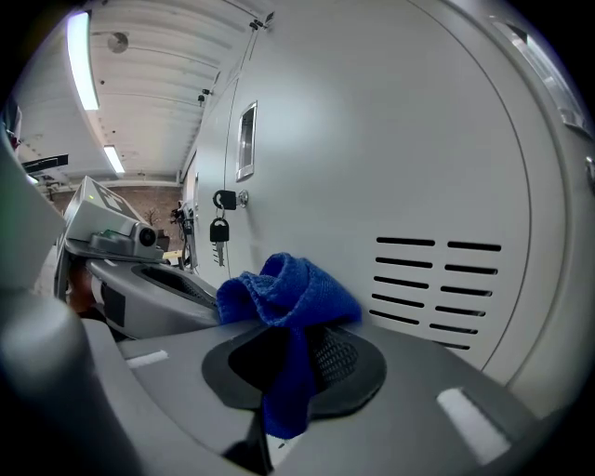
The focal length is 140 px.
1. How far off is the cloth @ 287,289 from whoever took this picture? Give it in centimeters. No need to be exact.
8
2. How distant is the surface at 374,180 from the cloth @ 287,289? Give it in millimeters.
78
